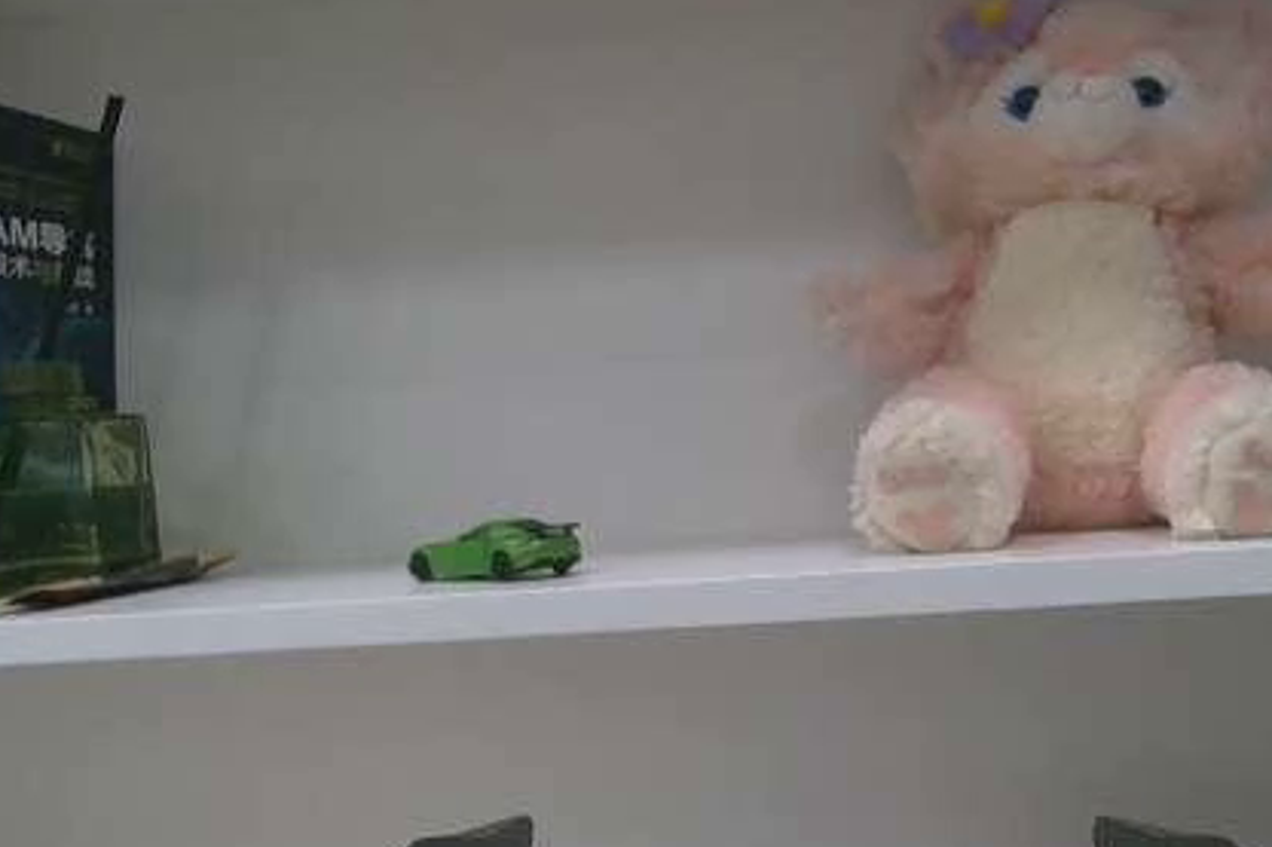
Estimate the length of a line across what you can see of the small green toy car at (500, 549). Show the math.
True size ≈ 7.6 cm
Edge pixels: (410, 558), (580, 543)
Size in pixels = √((580 − 410)² + (558 − 543)²) = 171 px
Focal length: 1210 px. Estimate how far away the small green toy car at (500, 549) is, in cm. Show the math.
Distance from the camera = focal length × true size ÷ size in pixels = 1210 × 7.6 ÷ 171 = 53.8 cm
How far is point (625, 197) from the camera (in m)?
0.678
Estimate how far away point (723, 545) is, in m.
0.637
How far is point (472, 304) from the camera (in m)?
0.693
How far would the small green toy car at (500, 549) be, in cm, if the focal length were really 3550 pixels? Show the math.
Distance from the camera = focal length × true size ÷ size in pixels = 3550 × 7.6 ÷ 171 = 157.8 cm
